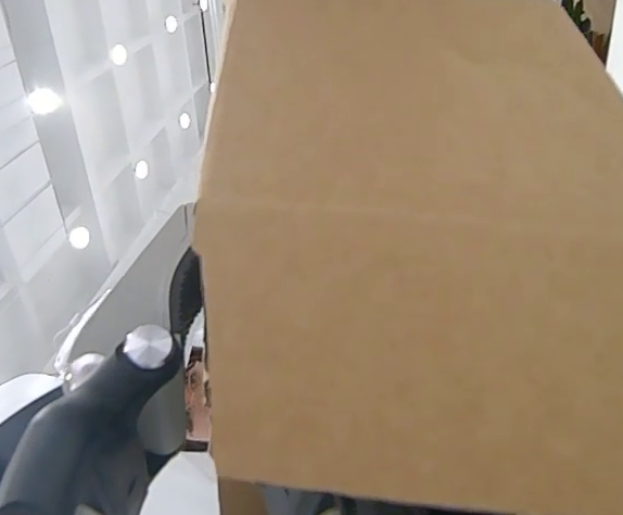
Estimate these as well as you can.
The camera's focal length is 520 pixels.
Prompt: If I'm looking through this camera, how far away is pixel (418, 299)?
Response: 7.2 centimetres

Prompt: How much distance lies between pixel (551, 354) and pixel (418, 299), point to point?
Response: 1.8 centimetres

Prompt: What's the depth of pixel (525, 417) in this frame?
Response: 6.8 centimetres

Prompt: distance camera pixel (396, 12)
Response: 10.9 centimetres

Prompt: How far does pixel (255, 269) sit from pixel (396, 12)?
Response: 7.2 centimetres

